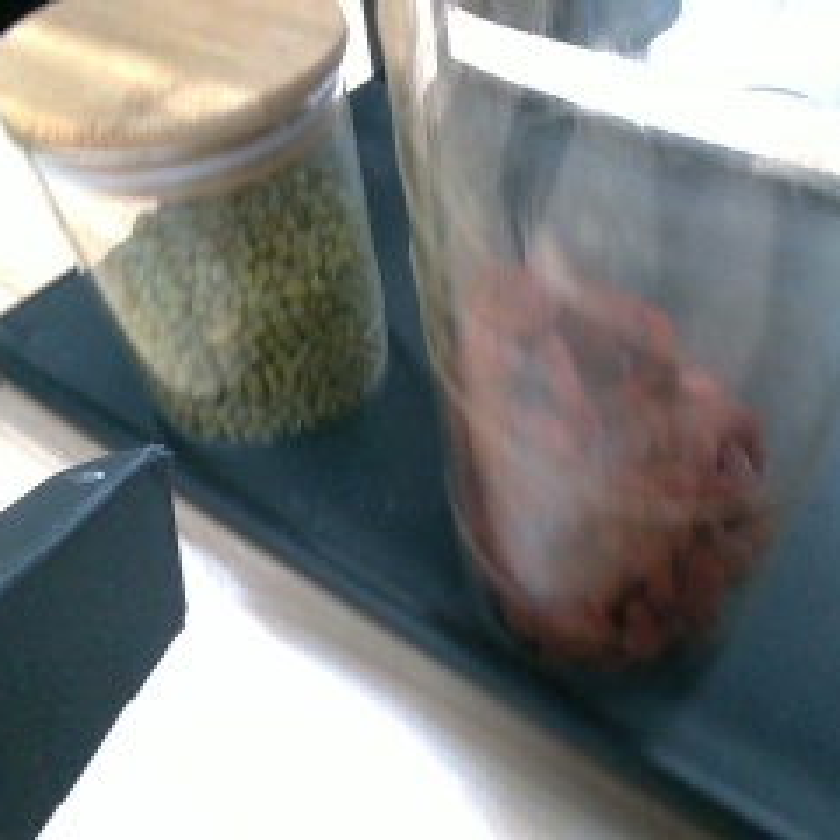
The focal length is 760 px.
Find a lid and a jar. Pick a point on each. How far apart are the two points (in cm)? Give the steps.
Lid: at (127, 82), depth ≈ 13.5 cm
Jar: at (169, 99), depth ≈ 13.0 cm
Offset in the image plane ≈ 1.1 cm
Depth offset = 13.5 - 13.0 = 0.5 cm
Distance = √(offset in the image plane² + depth offset²) = √(1.1² + 0.5²) = 1.2 cm
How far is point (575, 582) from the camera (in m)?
0.129
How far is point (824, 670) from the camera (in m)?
0.147
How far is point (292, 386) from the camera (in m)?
0.179
